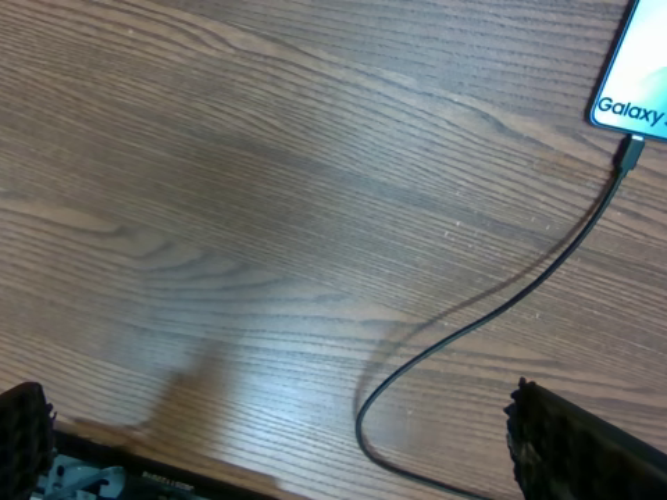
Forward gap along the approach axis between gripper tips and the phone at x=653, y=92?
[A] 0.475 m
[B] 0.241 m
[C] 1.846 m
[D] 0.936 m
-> B
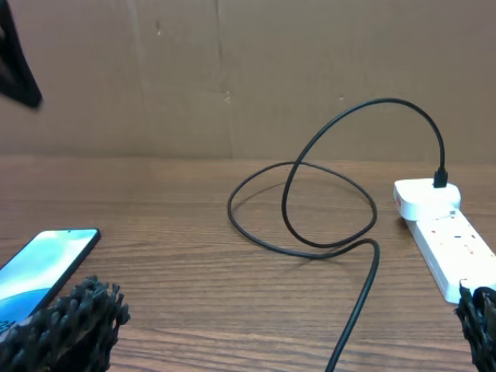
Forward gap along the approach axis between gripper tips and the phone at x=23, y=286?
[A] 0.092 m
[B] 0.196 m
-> B
